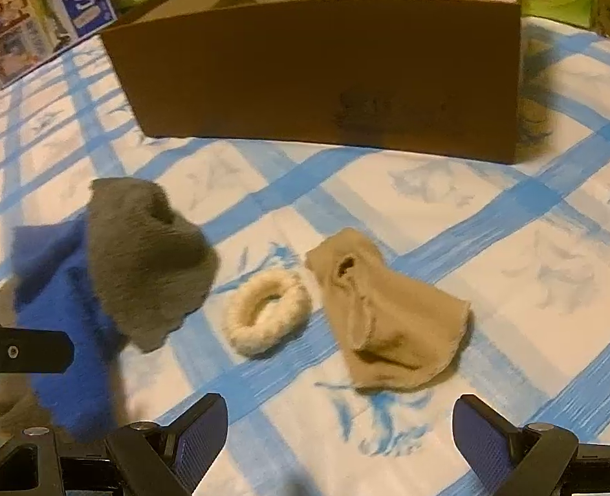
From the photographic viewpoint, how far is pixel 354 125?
13.43 inches

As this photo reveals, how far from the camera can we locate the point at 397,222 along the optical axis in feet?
0.962

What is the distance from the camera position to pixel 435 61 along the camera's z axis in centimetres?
27.8

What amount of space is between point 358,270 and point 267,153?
0.513ft

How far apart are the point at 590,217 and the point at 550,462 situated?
237 mm

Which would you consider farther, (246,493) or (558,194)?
(558,194)

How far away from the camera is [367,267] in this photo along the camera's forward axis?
0.837ft

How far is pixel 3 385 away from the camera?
25.5 centimetres

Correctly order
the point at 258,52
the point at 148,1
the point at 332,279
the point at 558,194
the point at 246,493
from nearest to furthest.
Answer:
the point at 246,493 < the point at 332,279 < the point at 558,194 < the point at 258,52 < the point at 148,1

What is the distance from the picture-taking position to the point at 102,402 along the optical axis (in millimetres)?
226

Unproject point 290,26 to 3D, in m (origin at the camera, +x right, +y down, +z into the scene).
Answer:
(-0.011, -0.148, 0.300)

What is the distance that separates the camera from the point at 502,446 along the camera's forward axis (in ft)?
0.296

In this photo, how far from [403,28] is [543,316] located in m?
0.185

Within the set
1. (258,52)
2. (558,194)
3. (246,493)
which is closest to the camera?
(246,493)

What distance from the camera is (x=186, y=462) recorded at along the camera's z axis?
0.096 m

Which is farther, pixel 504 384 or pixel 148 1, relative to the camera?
pixel 148 1

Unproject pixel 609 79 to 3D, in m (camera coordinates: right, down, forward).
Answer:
(0.272, -0.160, 0.360)

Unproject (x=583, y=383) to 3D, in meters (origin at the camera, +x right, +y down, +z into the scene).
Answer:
(0.130, 0.062, 0.194)

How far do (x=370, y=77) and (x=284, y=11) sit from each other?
7.3 cm

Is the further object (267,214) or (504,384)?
(267,214)

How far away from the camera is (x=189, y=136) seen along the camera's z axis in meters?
0.426

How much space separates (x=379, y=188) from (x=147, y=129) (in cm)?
24.7

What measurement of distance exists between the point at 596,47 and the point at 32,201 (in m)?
0.587
